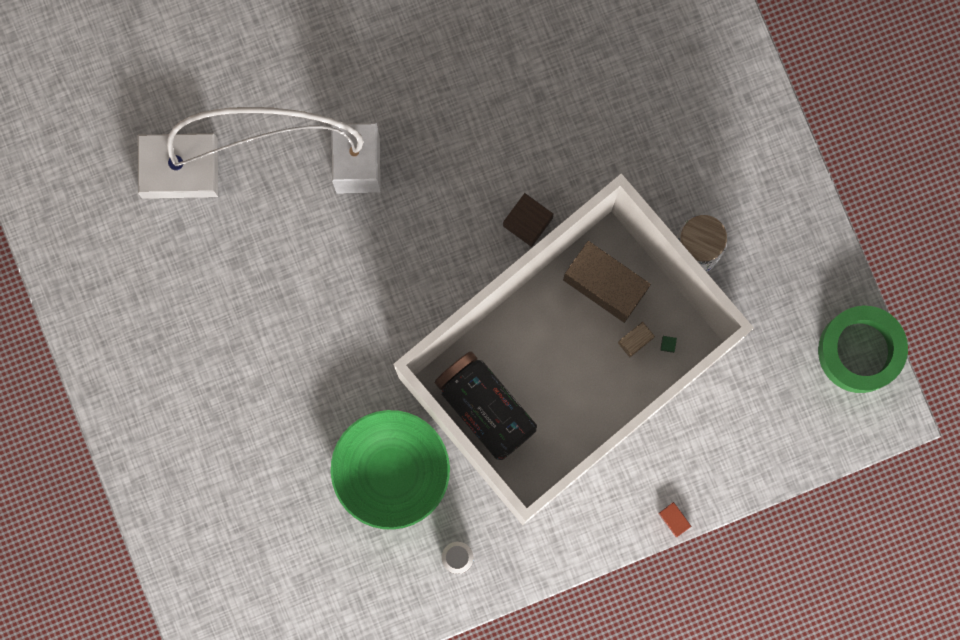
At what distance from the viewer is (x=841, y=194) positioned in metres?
3.991

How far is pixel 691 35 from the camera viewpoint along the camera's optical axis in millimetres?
3371

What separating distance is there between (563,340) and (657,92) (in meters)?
0.367

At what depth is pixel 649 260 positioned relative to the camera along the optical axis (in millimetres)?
3335

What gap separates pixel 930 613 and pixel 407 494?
3.458ft

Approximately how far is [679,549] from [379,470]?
2.599ft

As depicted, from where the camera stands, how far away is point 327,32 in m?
3.371

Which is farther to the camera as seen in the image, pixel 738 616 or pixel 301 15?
pixel 738 616

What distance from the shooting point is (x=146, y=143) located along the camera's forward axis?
3.308m

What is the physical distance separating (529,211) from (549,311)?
141 mm

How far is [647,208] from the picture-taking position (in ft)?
10.246

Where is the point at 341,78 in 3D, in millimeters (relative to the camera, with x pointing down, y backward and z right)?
(-332, -3365, -191)

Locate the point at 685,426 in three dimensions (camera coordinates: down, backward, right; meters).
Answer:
(0.144, -3.313, 0.278)

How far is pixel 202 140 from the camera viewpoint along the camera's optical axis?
10.854 ft

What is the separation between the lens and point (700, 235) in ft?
10.522

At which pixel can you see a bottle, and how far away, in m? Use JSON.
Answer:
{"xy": [457, 557], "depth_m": 3.194}

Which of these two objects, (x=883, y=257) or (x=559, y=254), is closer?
(x=559, y=254)
